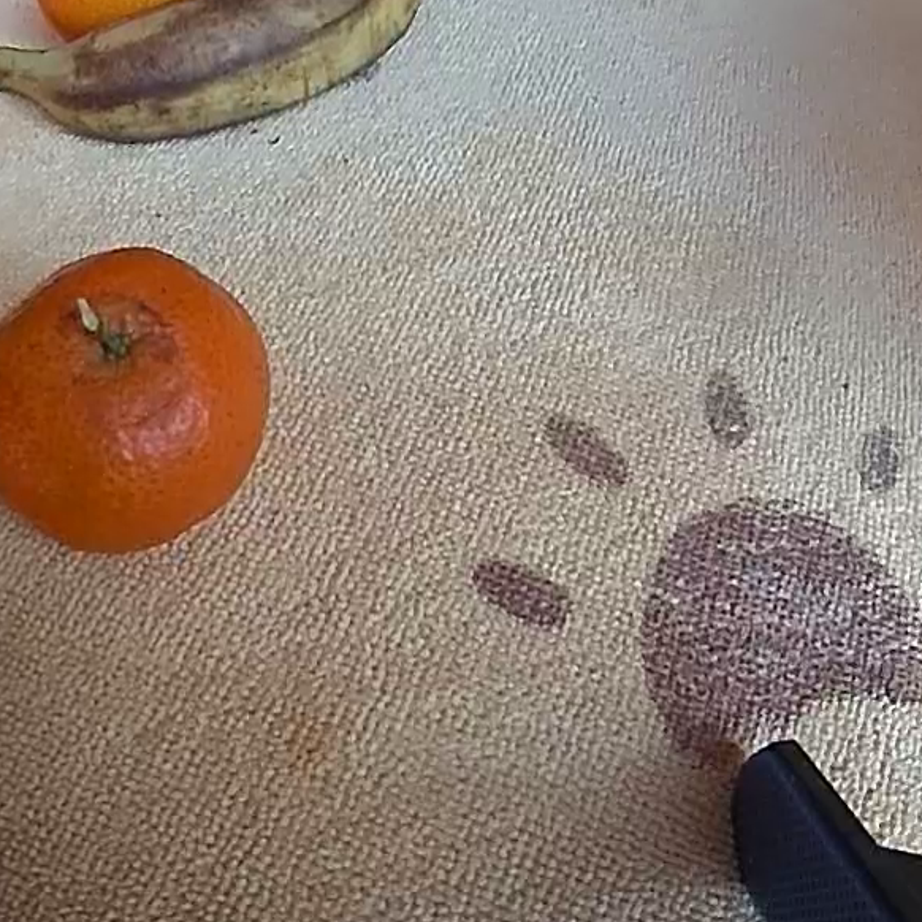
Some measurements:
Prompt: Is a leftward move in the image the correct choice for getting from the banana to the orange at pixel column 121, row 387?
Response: yes

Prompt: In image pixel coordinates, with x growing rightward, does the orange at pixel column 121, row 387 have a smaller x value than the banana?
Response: yes

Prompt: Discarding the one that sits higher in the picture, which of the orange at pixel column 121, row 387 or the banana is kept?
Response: the orange

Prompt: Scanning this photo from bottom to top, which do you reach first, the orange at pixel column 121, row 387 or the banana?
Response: the orange

